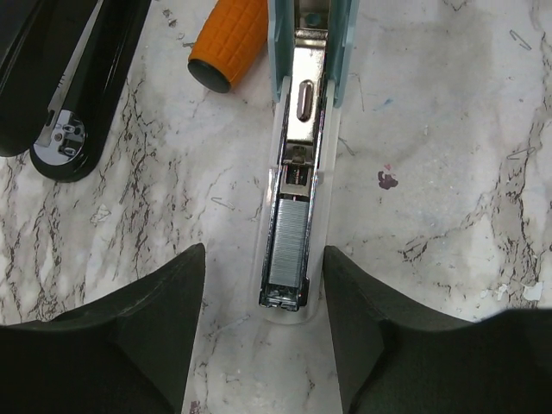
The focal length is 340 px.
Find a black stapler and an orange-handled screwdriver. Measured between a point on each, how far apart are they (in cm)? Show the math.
Black stapler: pixel (67, 49), depth ≈ 14.5 cm
Orange-handled screwdriver: pixel (230, 40), depth ≈ 14.4 cm
Gap across the image ≈ 7.1 cm
Depth gap = 14.5 - 14.4 = 0.1 cm
Straight-line distance = √(gap across the image² + depth gap²) = √(7.1² + 0.1²) = 7.1 cm
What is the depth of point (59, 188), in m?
0.175
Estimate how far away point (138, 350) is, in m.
0.079
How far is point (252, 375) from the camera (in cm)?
15.2
